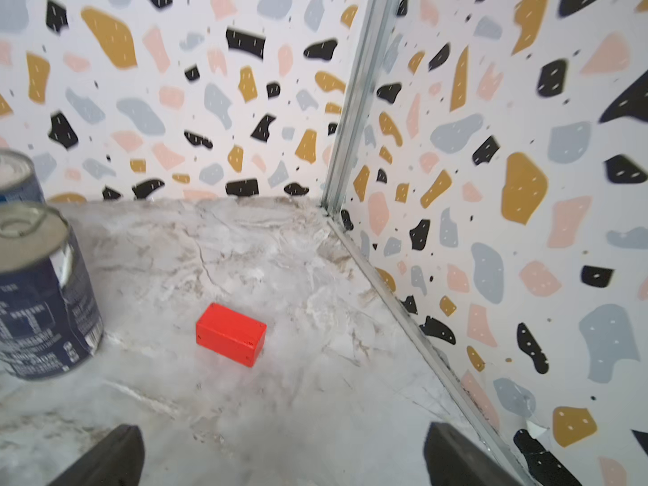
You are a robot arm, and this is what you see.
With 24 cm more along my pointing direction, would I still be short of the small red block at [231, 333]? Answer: no
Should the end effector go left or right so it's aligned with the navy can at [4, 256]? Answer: left
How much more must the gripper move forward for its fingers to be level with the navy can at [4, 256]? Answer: roughly 10.6 cm
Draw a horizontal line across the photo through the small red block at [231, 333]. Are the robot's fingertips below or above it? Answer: below
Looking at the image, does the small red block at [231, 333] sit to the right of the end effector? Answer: no
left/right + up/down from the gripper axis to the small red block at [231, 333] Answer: left by 5.0 cm / down by 8.0 cm
